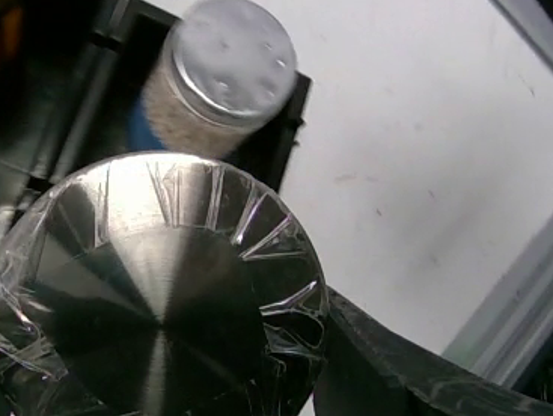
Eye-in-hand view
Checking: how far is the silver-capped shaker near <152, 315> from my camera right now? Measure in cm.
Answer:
10.6 cm.
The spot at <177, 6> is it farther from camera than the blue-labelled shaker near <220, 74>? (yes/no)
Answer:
yes
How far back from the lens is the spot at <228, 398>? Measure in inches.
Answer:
Its depth is about 4.4 in.
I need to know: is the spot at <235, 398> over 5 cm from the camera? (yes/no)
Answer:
yes
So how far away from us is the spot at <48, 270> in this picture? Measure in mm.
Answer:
Estimated at 105 mm.
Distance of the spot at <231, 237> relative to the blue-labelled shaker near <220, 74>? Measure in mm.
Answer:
Around 153 mm, point to point.
